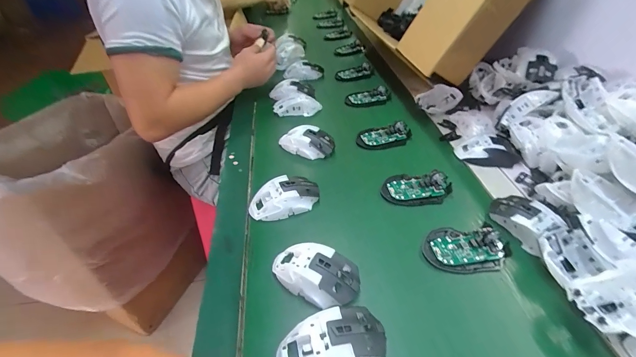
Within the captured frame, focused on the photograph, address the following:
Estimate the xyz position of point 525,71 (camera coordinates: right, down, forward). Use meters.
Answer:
(0.429, -0.223, 0.646)

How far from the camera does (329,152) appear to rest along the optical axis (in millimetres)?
613

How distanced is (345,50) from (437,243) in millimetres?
814

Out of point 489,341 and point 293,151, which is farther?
point 293,151

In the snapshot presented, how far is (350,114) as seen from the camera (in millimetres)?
752

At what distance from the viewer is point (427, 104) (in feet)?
2.357

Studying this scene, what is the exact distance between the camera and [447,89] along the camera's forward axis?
73.1cm

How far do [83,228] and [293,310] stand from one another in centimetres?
66.3

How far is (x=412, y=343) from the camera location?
0.392 metres

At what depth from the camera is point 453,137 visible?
0.644 meters

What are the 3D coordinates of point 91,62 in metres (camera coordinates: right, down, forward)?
(-0.838, -0.429, 1.153)

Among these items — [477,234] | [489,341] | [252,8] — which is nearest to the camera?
[489,341]

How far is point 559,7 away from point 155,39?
809 mm

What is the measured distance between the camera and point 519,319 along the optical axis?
14.97 inches

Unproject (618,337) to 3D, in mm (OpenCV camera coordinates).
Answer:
(324, 172, 337)

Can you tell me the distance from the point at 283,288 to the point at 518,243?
0.340m

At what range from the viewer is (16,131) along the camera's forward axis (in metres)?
0.869

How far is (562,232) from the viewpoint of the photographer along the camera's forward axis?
40.3 cm

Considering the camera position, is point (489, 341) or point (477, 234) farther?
point (477, 234)

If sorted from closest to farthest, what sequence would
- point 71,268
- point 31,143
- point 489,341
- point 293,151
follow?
point 489,341 → point 293,151 → point 71,268 → point 31,143

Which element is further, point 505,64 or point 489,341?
point 505,64

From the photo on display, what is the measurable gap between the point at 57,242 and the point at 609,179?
111.3cm

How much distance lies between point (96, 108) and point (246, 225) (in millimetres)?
882
